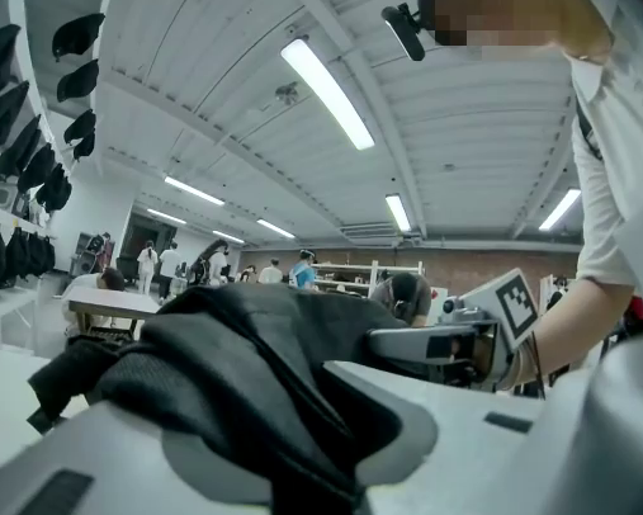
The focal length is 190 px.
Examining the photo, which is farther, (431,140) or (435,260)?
(435,260)

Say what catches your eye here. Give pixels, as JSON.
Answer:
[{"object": "ribbed ceiling", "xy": [214, 71]}]

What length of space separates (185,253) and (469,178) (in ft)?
20.235

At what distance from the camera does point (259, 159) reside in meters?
2.663

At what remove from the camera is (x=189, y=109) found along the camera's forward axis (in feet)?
5.628

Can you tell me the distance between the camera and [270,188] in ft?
11.367

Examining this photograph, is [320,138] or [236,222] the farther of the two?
[236,222]

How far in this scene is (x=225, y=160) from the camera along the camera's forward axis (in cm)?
271.9

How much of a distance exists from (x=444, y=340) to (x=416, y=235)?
4.472 meters

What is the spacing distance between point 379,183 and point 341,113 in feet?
5.547

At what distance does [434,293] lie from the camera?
3.476 meters

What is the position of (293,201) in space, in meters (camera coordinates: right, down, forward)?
(-0.551, -1.146, 3.756)

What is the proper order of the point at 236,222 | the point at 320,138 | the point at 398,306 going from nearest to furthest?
the point at 398,306, the point at 320,138, the point at 236,222

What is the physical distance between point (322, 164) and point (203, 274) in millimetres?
2246

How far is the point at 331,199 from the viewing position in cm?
371.5

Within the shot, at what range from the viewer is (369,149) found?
2.281 meters

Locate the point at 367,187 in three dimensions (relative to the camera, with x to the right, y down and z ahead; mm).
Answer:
(776, -1187, 3123)

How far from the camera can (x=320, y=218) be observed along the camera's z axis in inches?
165.54
